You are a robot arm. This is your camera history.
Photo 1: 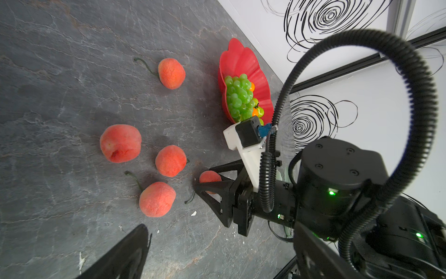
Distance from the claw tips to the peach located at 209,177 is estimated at 0.175 m.
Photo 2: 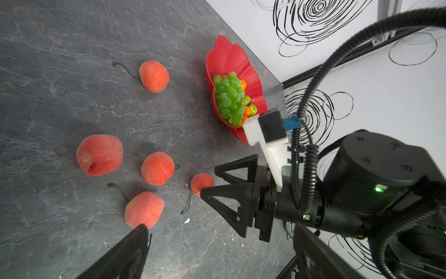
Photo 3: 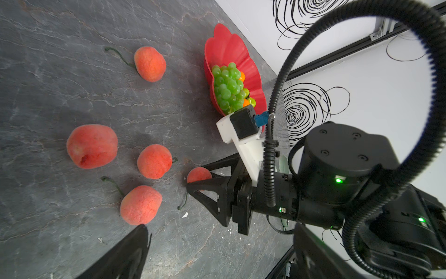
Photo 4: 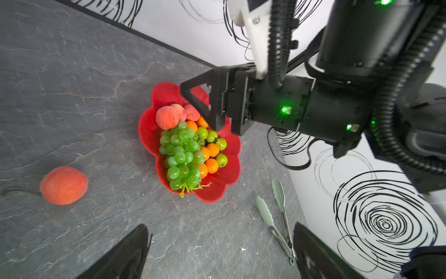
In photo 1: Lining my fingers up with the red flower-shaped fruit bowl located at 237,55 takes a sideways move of 0.048 m right.
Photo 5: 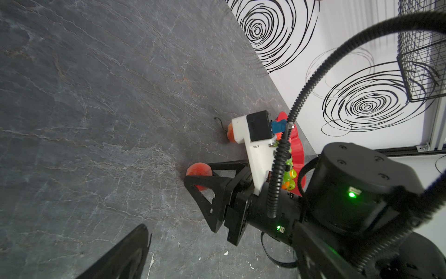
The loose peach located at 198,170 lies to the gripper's left.
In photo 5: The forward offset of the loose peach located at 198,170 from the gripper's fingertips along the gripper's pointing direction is 0.133 m.
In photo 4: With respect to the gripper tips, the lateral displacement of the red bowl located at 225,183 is 0.011 m right.
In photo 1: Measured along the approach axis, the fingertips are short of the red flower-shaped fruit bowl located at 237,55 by 0.396 m.
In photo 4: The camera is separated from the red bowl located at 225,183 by 0.345 m.
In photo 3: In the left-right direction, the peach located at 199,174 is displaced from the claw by 0.033 m left.
